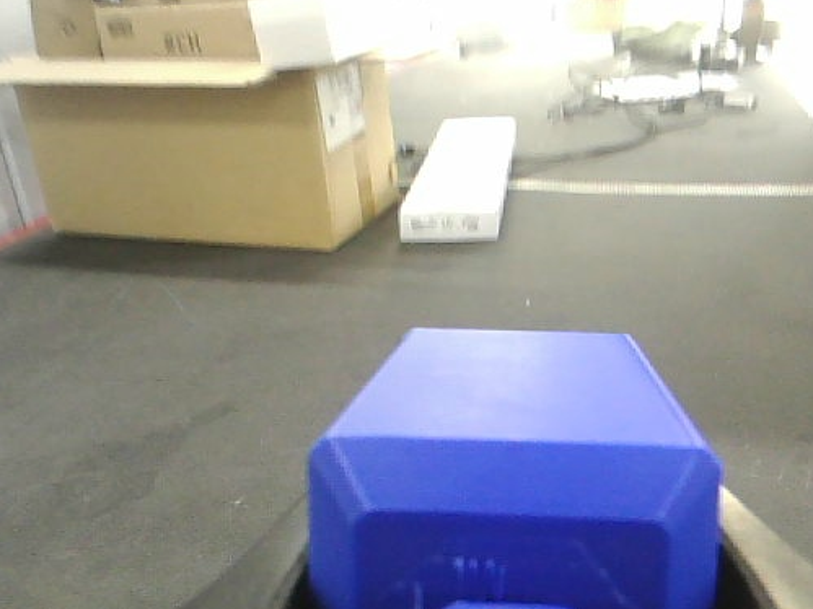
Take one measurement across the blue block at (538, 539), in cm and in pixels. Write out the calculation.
Actual size ~ 4.6 cm
Edge pixels: (312, 537), (718, 541)
Size in the image = sqrt((718 - 312)**2 + (541 - 537)**2) = 406 px
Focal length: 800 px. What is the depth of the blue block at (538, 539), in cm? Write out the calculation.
Distance from the camera = focal length * actual size / size in the image = 800 * 4.6 / 406 = 9.1 cm
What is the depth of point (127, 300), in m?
0.977
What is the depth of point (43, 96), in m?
1.099
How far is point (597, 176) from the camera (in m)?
1.418
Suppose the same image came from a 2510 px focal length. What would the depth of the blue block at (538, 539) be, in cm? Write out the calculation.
Distance from the camera = focal length * actual size / size in the image = 2510 * 4.6 / 406 = 28.4 cm
